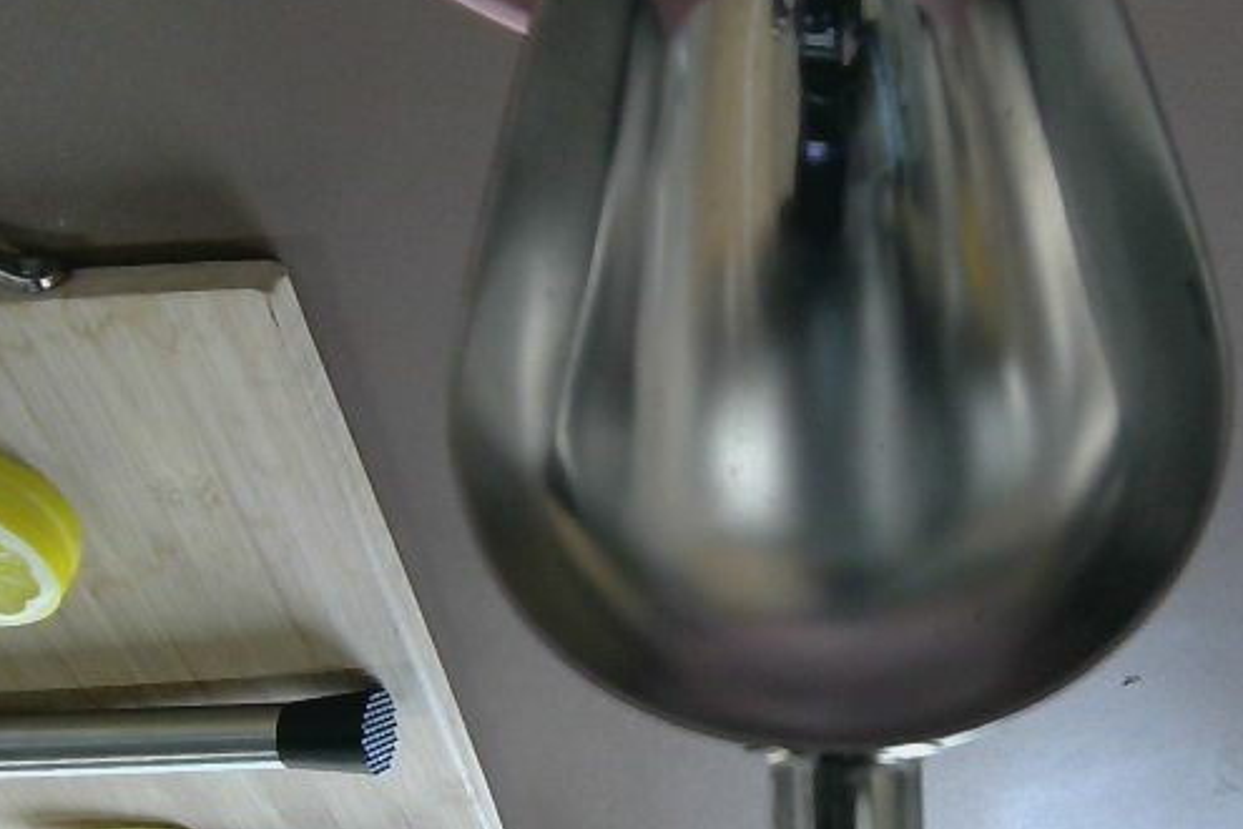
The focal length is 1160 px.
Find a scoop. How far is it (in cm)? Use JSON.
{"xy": [839, 410], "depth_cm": 11.7}
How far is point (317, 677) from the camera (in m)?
0.435
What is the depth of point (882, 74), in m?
0.124
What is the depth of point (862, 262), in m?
0.120
